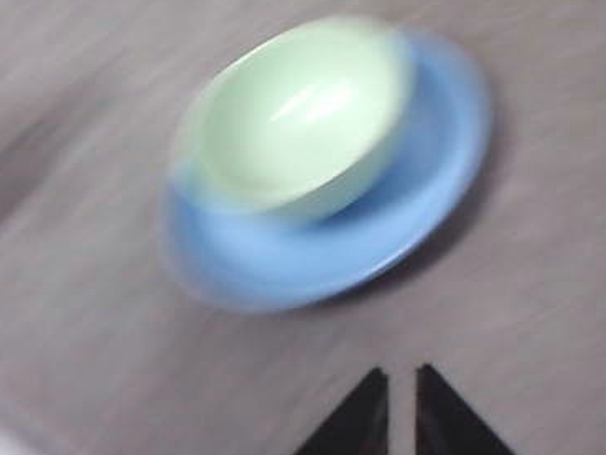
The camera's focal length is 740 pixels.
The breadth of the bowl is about 14.0 centimetres.
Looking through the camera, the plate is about 44.2 centimetres away.
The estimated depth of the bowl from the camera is 48.5 centimetres.
